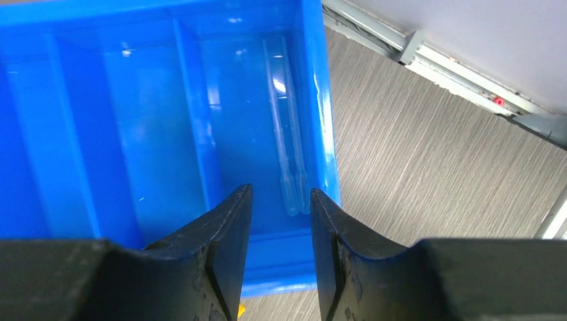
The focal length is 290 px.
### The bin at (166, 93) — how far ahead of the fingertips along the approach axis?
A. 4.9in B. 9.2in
A

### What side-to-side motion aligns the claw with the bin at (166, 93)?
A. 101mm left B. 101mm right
A

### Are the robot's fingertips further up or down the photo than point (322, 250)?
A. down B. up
B

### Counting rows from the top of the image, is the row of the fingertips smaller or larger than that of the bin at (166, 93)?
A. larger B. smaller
A

